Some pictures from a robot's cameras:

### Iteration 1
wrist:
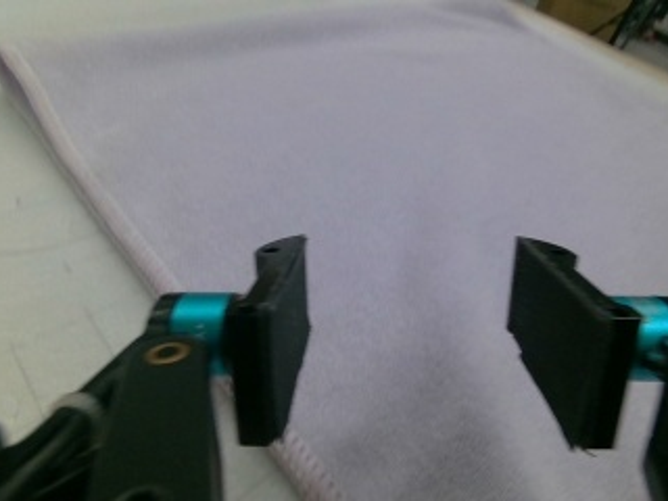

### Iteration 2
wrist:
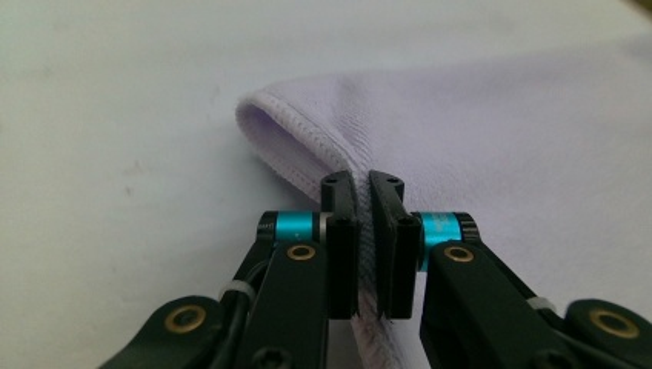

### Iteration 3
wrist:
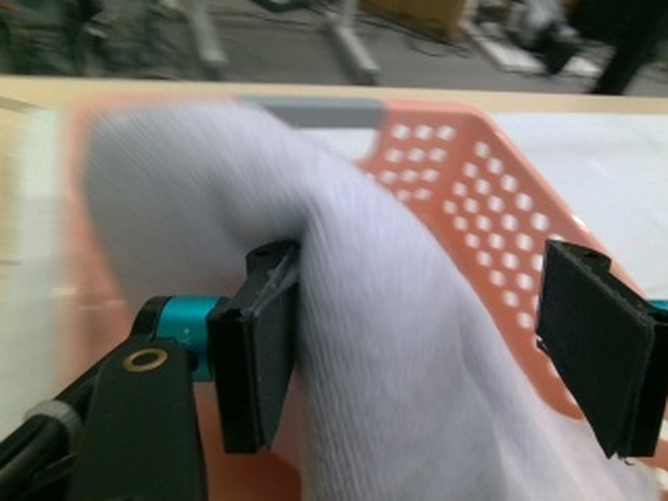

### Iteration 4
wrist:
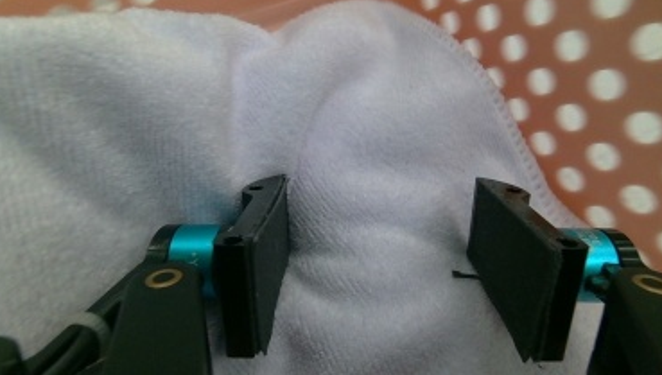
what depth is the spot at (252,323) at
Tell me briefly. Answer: Estimated at 3.1 in.
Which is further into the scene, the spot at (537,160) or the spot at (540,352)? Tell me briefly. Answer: It's the spot at (537,160).
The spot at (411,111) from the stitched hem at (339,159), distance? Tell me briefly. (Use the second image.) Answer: roughly 3.4 in
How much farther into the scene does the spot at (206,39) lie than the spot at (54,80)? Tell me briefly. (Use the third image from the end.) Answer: Close to 1.4 in.
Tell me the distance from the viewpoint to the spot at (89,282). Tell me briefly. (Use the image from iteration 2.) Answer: I'd estimate 4.1 in.
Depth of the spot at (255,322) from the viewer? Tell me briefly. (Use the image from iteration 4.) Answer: Depth: 3.1 in.
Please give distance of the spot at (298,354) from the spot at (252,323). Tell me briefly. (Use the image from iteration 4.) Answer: Straight line: 1.0 in.
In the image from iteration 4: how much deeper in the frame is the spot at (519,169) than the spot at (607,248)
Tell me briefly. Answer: Roughly 2.9 in.
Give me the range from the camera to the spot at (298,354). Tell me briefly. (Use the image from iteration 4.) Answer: Roughly 3.9 in.
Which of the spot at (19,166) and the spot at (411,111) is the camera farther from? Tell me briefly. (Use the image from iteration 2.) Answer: The spot at (411,111), it's more distant.
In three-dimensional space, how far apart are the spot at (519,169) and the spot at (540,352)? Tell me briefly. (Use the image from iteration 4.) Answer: Straight line: 3.6 in.
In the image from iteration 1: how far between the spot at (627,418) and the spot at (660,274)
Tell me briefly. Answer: My estimate is 3.5 in.
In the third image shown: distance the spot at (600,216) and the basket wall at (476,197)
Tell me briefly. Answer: They're about 6.7 in apart.
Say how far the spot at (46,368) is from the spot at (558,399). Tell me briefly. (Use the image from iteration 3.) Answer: About 9.9 in.
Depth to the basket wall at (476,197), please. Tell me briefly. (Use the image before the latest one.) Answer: Its depth is about 10.6 in.
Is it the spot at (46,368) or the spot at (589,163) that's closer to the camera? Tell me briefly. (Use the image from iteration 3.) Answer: The spot at (46,368) is the nearer one.
